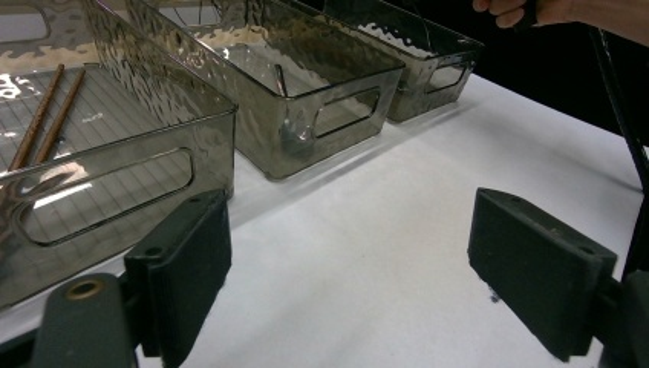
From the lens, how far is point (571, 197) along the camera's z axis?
0.336m

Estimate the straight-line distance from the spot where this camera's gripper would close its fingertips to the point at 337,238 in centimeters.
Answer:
13.1

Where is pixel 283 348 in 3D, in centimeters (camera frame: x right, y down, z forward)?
(-2.2, 8.8, 17.7)

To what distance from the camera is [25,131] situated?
262mm

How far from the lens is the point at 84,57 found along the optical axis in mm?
349

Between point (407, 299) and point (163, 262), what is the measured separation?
0.181 m

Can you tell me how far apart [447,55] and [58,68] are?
1.317 ft

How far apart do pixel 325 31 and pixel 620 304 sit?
1.214 ft

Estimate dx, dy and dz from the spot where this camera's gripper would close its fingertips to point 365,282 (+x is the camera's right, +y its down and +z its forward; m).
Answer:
(0.017, 0.056, 0.103)

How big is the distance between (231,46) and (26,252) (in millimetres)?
380

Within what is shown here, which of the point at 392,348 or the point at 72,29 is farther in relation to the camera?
the point at 72,29

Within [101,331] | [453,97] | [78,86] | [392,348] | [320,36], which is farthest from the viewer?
[453,97]

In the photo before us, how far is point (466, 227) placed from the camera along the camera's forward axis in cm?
27.2

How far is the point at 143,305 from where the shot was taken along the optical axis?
0.065 m

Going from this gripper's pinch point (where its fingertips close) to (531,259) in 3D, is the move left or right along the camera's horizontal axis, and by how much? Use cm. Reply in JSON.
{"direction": "right", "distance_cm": 4.0}

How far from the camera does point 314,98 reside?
239mm

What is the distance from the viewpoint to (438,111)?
0.429 m

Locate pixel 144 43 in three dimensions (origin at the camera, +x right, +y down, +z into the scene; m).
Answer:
(-0.141, -0.110, 0.258)

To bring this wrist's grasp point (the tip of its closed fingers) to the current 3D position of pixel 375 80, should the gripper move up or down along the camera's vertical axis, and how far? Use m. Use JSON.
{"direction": "up", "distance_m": 0.097}

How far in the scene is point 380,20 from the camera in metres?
0.510

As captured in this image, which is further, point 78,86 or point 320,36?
point 320,36

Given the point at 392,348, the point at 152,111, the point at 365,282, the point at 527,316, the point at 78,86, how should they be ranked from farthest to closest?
the point at 78,86
the point at 152,111
the point at 365,282
the point at 392,348
the point at 527,316

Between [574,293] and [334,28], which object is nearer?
[574,293]

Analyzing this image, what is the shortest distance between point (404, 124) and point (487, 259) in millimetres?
308

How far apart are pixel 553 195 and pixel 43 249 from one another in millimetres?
405

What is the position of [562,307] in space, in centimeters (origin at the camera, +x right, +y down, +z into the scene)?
(5.1, 2.6, 7.1)

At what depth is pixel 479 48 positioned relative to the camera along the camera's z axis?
0.408 m
